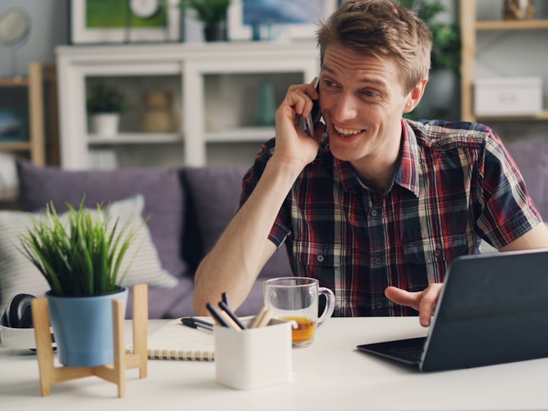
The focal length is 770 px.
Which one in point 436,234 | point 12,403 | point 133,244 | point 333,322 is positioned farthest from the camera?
point 133,244

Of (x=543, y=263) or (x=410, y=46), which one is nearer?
(x=543, y=263)

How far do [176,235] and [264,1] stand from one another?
59.2 inches

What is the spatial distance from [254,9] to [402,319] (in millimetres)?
2834

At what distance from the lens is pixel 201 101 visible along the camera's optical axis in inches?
147

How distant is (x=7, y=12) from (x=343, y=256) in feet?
10.1

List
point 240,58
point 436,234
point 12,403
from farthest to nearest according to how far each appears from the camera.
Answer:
point 240,58 > point 436,234 > point 12,403

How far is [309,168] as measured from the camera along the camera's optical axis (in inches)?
64.0

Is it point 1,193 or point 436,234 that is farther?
point 1,193

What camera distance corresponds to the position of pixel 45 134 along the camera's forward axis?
159 inches

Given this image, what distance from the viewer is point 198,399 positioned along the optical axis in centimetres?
91

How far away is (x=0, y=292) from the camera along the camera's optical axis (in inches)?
102

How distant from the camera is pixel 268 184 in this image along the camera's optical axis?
1433 millimetres

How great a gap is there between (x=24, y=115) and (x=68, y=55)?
538 millimetres

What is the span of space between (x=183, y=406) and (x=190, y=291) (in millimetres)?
1843

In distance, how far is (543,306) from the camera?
1.00 m

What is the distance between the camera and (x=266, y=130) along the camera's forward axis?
3.70m

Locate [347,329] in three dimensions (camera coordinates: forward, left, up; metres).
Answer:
(1.21, -0.11, -0.20)

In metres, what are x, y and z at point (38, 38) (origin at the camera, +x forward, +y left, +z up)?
(4.09, 1.25, 0.89)

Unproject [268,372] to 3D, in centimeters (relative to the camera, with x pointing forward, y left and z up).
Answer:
(94, 1, -20)

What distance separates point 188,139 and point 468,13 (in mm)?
1453

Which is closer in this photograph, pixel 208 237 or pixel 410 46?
pixel 410 46

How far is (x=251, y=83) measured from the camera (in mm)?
3717
